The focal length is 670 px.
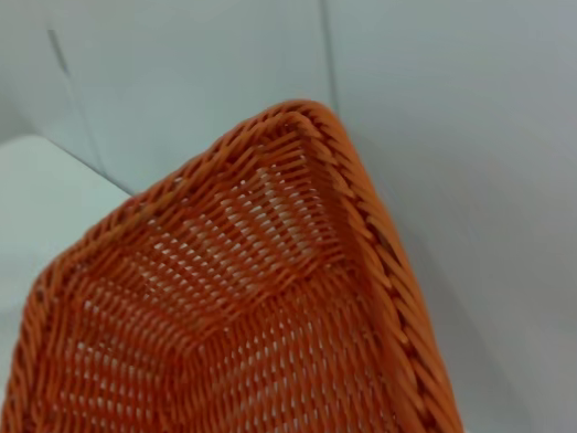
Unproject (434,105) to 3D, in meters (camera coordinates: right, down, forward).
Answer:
(0.067, -0.051, 0.309)

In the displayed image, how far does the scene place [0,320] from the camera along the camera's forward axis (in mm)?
596

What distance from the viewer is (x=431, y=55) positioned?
11.67 inches

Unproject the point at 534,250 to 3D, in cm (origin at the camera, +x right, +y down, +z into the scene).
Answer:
(11.3, 1.5, 30.9)

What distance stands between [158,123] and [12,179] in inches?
12.62

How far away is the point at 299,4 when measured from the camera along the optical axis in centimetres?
34.9

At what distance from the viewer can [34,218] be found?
28.43 inches

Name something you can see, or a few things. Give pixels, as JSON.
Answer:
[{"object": "basket", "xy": [255, 336]}]

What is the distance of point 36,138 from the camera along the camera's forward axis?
0.88 meters

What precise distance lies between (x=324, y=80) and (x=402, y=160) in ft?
0.20

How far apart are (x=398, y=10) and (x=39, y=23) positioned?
47.0 cm

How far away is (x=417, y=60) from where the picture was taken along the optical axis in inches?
11.97

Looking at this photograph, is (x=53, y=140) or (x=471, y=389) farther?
(x=53, y=140)

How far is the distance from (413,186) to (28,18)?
0.49m

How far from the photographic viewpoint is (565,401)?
349 millimetres

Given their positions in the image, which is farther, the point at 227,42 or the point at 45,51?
the point at 45,51

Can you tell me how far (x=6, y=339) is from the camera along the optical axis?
1.885 feet

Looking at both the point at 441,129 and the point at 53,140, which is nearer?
the point at 441,129
